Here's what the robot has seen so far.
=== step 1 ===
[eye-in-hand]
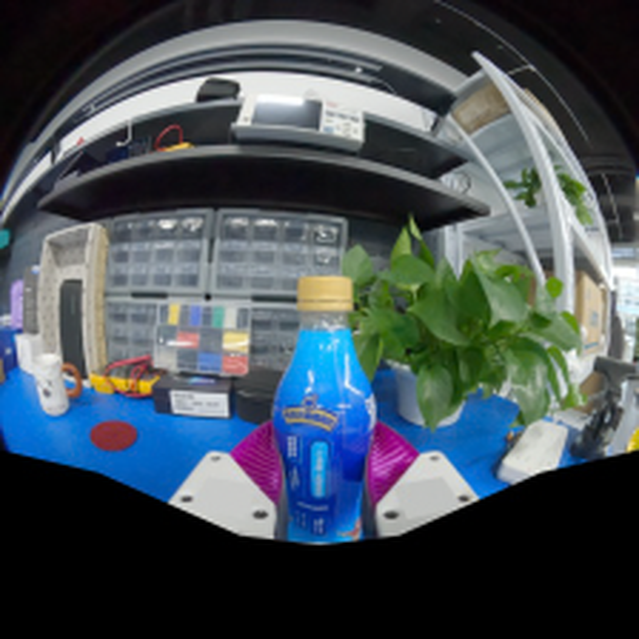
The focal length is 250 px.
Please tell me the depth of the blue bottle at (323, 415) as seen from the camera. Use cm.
9.7
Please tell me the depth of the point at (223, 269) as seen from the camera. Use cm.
46.8
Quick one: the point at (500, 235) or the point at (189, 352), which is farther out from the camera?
point at (500, 235)
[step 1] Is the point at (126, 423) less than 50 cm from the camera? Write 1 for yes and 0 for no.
1
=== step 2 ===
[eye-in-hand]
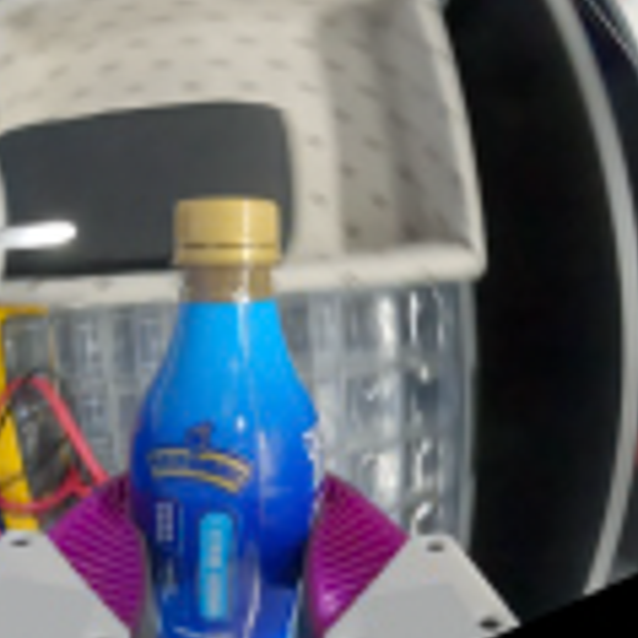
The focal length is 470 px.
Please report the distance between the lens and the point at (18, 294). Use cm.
25.4
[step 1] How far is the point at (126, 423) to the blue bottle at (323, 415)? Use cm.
37.6
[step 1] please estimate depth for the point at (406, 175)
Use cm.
38.3
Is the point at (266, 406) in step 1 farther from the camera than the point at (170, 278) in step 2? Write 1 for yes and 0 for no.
1
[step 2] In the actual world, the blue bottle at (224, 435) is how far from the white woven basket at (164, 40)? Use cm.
37.2
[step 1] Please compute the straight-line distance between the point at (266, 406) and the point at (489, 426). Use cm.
41.6
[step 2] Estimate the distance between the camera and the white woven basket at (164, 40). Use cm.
33.9
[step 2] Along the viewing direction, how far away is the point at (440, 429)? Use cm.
39.2
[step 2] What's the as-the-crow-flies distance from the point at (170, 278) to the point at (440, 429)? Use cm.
26.0
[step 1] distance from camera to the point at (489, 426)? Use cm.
36.5
